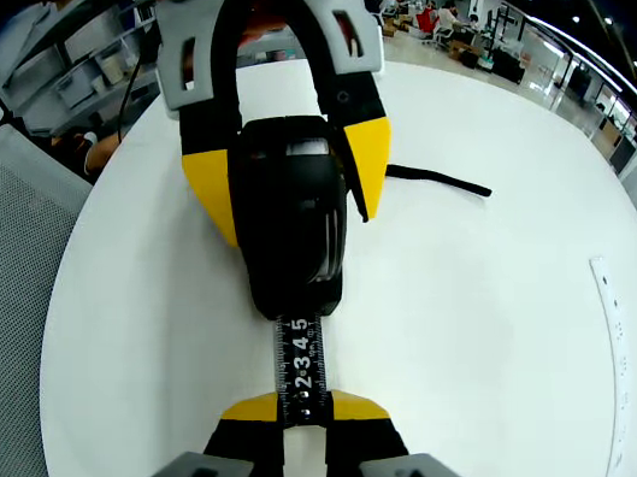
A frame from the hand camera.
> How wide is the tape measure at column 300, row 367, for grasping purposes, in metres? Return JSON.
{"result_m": 0.023}
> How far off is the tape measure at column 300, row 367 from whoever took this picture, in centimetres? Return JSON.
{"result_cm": 11.7}
